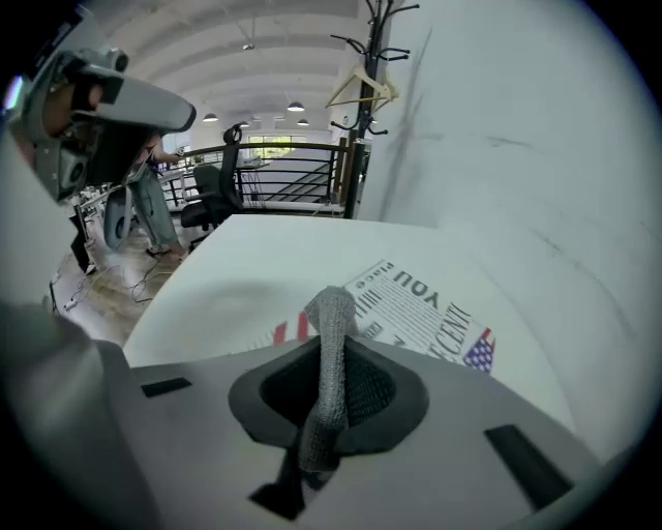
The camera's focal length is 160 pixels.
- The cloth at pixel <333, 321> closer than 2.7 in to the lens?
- no
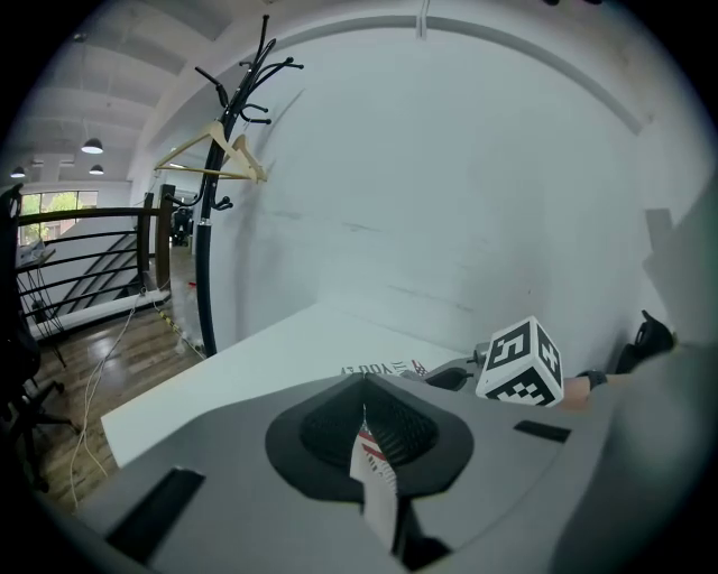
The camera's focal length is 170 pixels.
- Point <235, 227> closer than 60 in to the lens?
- yes
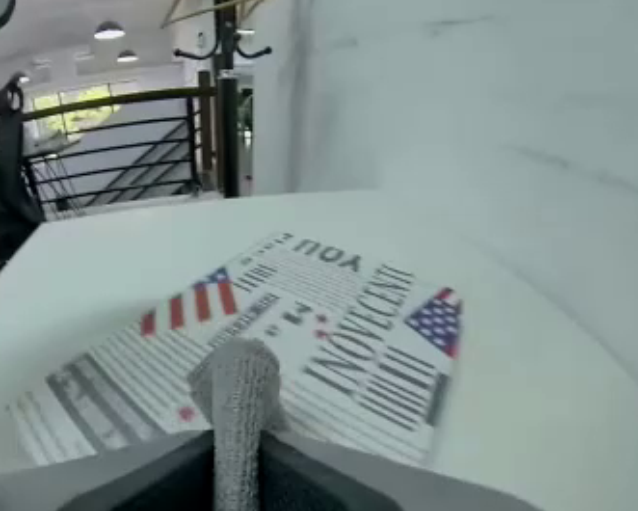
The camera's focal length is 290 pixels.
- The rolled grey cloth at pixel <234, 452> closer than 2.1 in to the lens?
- no
